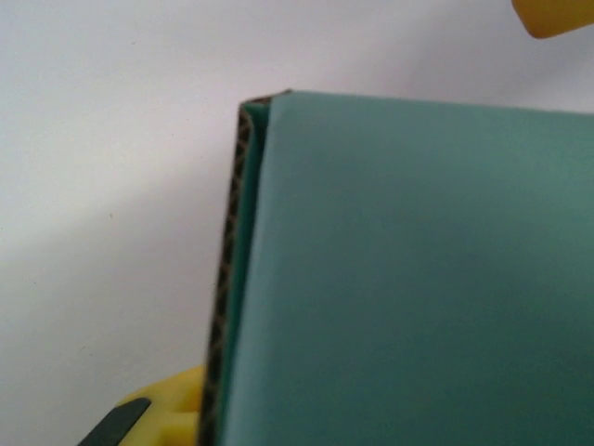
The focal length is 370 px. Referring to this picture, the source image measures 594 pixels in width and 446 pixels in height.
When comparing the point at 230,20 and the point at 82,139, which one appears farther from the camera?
the point at 230,20

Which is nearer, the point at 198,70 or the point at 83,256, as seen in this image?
the point at 83,256

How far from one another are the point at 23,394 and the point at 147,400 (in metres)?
0.076

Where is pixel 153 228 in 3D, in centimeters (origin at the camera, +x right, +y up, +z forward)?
(-5.6, -0.2, 14.4)

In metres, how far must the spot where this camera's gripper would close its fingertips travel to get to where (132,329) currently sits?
0.064

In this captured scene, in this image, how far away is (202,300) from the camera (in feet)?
0.423

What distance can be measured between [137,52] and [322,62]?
0.345ft

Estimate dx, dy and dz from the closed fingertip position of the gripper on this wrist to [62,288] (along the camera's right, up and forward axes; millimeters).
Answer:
(-85, 11, 37)

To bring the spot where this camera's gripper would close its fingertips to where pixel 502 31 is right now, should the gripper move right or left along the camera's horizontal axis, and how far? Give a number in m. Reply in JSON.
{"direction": "right", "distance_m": 0.129}

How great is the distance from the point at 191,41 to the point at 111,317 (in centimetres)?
16.4

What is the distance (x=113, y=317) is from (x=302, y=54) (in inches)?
6.59

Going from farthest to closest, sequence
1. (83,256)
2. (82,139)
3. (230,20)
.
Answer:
(230,20), (82,139), (83,256)

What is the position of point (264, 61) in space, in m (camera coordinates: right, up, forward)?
(-0.017, 0.090, 0.203)

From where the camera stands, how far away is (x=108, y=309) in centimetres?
12.6

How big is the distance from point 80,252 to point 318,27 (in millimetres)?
184

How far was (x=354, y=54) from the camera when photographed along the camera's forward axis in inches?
8.22

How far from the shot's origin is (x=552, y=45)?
218mm

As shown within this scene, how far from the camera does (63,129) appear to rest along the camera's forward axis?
172 mm

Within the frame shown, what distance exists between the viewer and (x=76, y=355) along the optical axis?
118 mm

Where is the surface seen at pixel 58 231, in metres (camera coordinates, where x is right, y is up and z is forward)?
(-0.093, -0.003, 0.142)

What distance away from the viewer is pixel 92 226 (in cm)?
14.4

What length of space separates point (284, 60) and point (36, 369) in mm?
181

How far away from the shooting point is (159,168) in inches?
6.32

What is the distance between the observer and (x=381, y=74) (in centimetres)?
19.9

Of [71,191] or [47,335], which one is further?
[71,191]

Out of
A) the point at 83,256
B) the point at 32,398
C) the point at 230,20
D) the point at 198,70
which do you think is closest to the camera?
the point at 32,398
